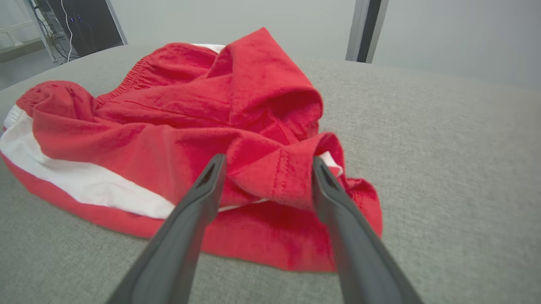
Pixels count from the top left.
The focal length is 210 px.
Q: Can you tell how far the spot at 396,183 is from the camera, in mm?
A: 143 mm.
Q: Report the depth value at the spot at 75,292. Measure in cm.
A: 10.9 cm.
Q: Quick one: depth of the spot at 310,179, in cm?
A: 10.1 cm.
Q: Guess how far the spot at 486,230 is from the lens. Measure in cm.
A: 11.8 cm.
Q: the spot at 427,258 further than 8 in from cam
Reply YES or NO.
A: NO.
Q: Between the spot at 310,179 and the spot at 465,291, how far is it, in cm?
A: 9.7 cm.
